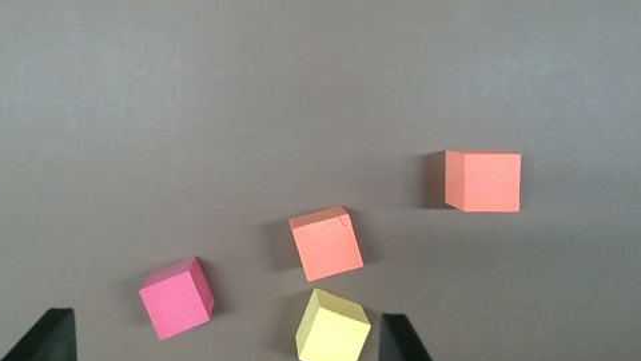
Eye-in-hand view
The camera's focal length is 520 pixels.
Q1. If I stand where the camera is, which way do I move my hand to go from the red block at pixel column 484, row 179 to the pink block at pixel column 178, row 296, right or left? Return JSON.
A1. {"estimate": "left"}

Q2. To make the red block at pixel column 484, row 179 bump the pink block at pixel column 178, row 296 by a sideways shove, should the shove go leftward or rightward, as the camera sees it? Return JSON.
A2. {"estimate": "leftward"}

